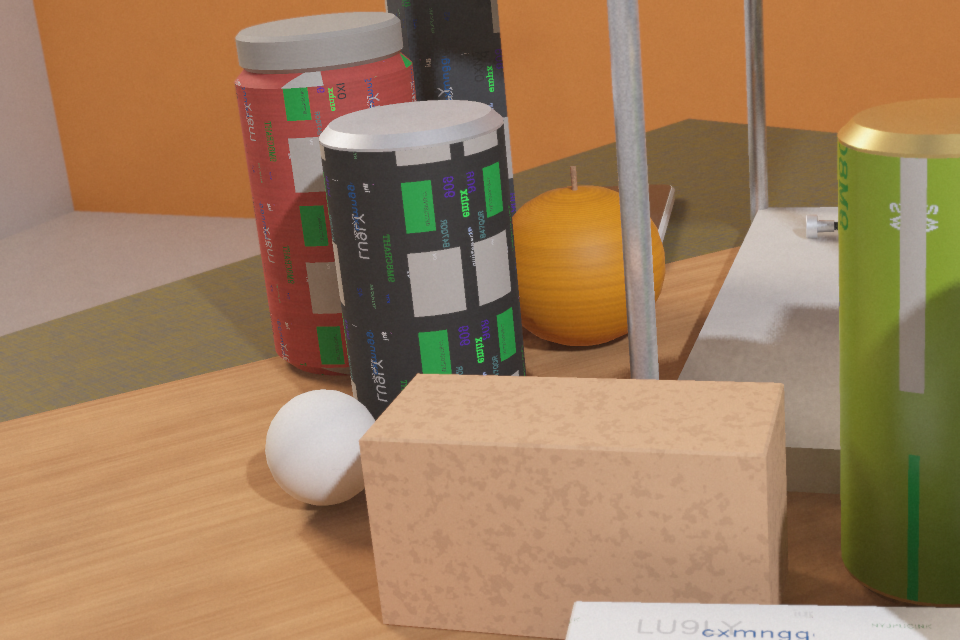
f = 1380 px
What's the camera depth reading for the ball at pixel column 318, row 447?
[1] 0.32 metres
[2] 0.46 metres
[2]
how far away is the bolt at pixel column 819, row 226 from the camera in this shot
[1] 0.66 metres
[2] 0.46 metres
[1]
Which is closer to where the photo was taken from, the box at pixel column 573, row 498 or the can at pixel column 422, row 244?
[1] the can
[2] the box
[2]
I want to know how far point column 539, row 456 is from the camera.
[1] 0.72 metres
[2] 1.39 metres
[3] 0.37 metres
[3]
Measure how far the ball at pixel column 318, row 447 and the can at pixel column 422, row 244 are from each other.
[1] 0.03 metres
[2] 0.02 metres
[3] 0.05 metres
[4] 0.08 metres
[4]
